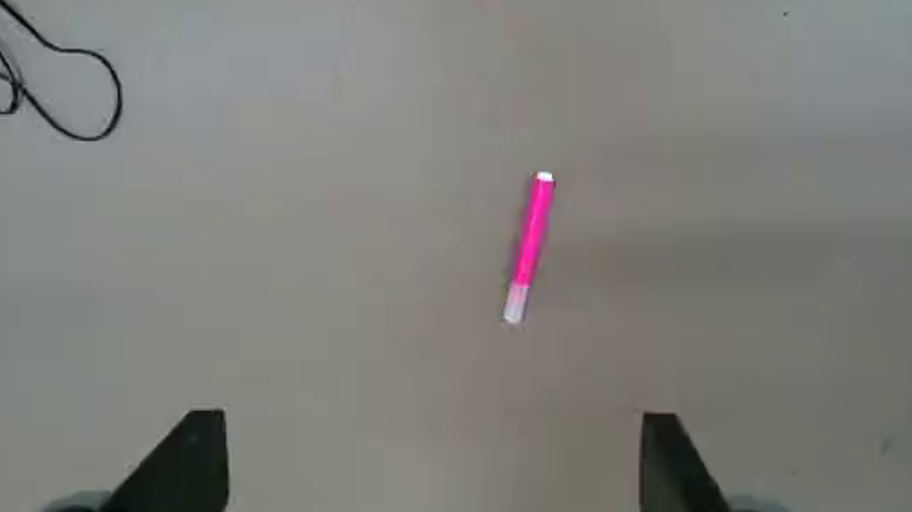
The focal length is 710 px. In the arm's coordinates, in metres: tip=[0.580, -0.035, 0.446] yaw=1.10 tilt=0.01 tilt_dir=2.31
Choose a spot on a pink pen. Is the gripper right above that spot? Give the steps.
Pink pen: pixel (541, 185)
Going straight down, the gripper lands at: (472, 196)
Gap right in the picture ≈ 0.059 m
Gap up in the picture ≈ 0.010 m
Picture right, in the arm's axes = (cos(yaw), sin(yaw)) = (cos(1.10), sin(1.10)) = (0.454, 0.891)
Picture up, in the arm's axes = (-sin(yaw), cos(yaw)) = (-0.891, 0.454)
Move = gap right · picture right + gap up · picture up = 0.059 · (0.454, 0.891) + 0.010 · (-0.891, 0.454) = (0.018, 0.057) m
Target = tip + move = (0.580, -0.035) + (0.018, 0.057) = (0.598, 0.022) m
Length of the move = √(0.018² + 0.057²) = 0.060 m
Lined up (within 0.02 m)? 0.060 ≥ 0.02, so no
